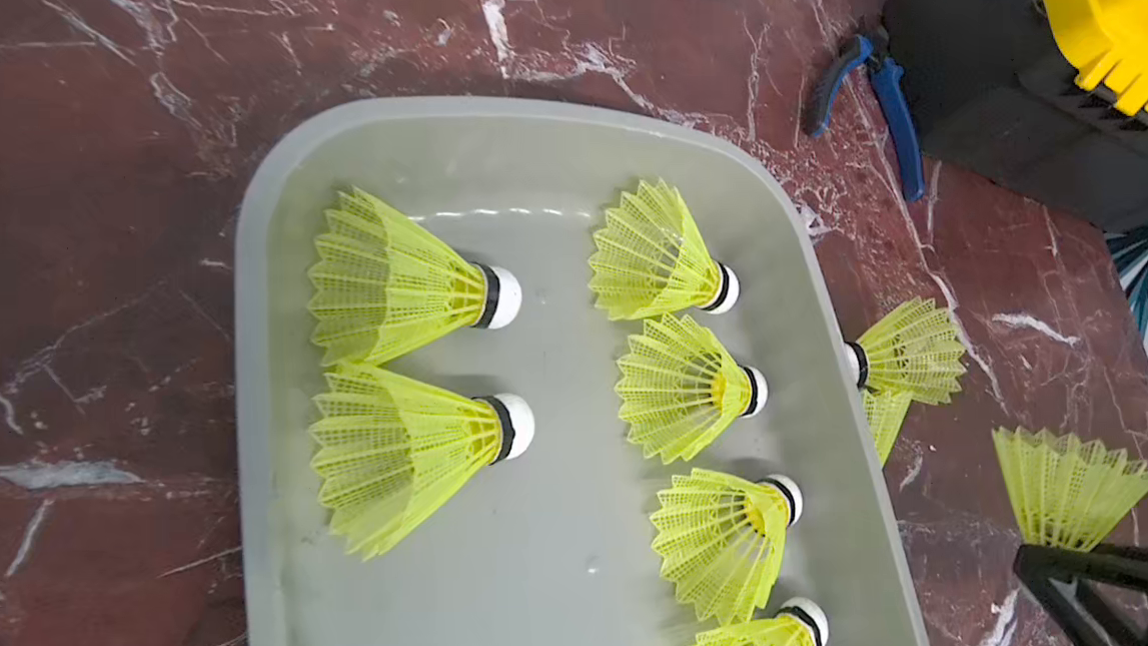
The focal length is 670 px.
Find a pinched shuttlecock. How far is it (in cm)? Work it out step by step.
Pixel: (394, 287)
Endpoints: (365, 363), (435, 237)
Size in the image = sqrt((435 - 365)^2 + (363 - 237)^2) = 144 px
Real size: about 5.0 cm
Depth = focal length * real size / size in the image = 670 * 5.0 / 144 = 23.3 cm
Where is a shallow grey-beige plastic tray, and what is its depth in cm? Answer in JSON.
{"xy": [521, 597], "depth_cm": 27.8}
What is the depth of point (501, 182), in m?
0.308
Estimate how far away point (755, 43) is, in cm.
48.3
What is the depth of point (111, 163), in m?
0.250
